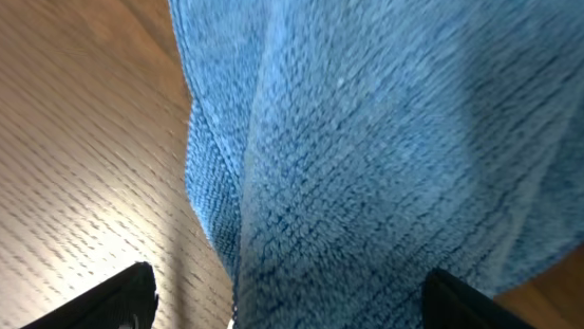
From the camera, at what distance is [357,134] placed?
12.6cm

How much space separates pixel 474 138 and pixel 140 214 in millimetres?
131

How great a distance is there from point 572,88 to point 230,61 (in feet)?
0.42

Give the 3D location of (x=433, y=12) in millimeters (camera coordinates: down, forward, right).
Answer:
(-58, 131, 54)

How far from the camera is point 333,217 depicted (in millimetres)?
123

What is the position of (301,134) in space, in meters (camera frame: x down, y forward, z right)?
(-0.011, 0.124, 0.003)

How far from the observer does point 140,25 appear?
13.6cm

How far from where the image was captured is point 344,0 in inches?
5.09

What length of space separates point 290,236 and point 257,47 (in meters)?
0.07

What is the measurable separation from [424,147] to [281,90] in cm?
5.7

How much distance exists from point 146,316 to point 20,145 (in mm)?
97

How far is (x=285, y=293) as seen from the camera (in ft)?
0.39

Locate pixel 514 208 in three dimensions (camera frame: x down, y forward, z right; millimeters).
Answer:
(16, 127, 83)

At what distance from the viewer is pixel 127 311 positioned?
7.9 cm

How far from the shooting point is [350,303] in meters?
0.12

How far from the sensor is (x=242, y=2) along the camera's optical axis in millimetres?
130

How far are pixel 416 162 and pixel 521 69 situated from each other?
2.14 inches

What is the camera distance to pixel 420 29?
131mm
